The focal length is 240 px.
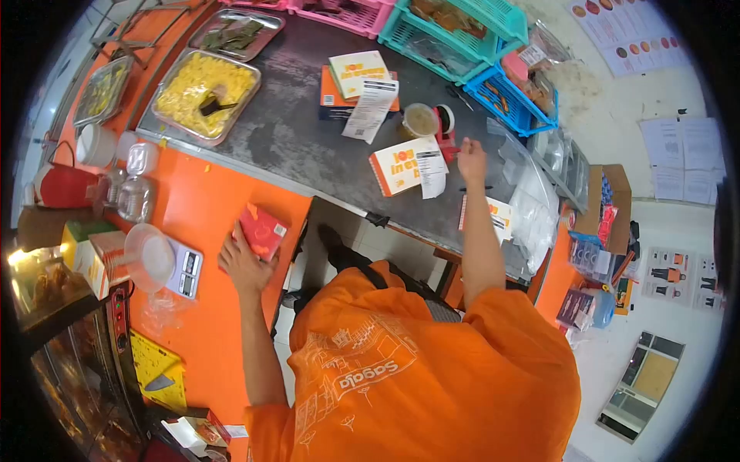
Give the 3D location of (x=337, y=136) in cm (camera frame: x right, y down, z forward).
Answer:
(-8.4, -25.5, 55.9)

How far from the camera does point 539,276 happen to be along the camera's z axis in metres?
0.860

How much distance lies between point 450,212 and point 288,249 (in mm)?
456

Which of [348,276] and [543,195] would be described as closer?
[348,276]

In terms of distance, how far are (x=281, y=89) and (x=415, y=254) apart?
1171 mm

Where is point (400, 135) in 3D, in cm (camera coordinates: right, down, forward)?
(7.9, -26.6, 57.7)

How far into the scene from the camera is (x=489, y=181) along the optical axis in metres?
0.693

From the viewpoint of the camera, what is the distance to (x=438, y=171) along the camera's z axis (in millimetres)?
564

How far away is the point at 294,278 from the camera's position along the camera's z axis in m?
1.336

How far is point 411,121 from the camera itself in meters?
0.506

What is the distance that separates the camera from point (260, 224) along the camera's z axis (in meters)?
0.479

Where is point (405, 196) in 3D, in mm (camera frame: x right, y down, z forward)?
(96, -110, 626)

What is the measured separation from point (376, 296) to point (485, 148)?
60.7 centimetres

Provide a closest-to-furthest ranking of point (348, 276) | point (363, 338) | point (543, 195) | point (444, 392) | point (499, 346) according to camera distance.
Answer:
point (444, 392), point (499, 346), point (363, 338), point (348, 276), point (543, 195)

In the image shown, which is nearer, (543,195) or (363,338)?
(363,338)

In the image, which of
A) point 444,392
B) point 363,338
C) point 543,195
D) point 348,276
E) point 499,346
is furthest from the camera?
point 543,195

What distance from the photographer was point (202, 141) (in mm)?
451

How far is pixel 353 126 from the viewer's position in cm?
48.5

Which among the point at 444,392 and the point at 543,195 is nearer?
the point at 444,392

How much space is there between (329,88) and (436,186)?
345mm

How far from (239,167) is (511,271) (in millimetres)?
938

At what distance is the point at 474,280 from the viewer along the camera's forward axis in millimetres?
396

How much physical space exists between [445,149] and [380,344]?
1.632ft
